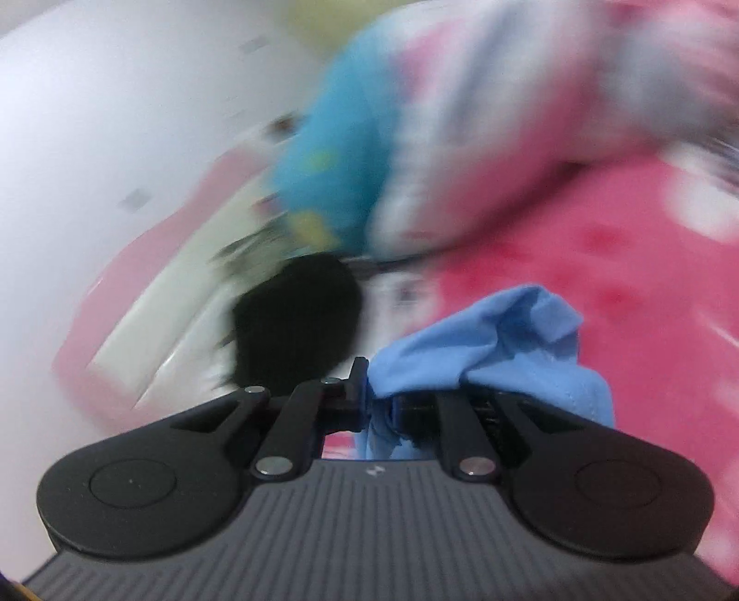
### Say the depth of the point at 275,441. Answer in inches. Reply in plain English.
2.6 inches or so.

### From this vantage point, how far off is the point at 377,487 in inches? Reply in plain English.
Somewhere near 2.1 inches.

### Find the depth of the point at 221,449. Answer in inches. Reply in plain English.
Depth: 2.4 inches.

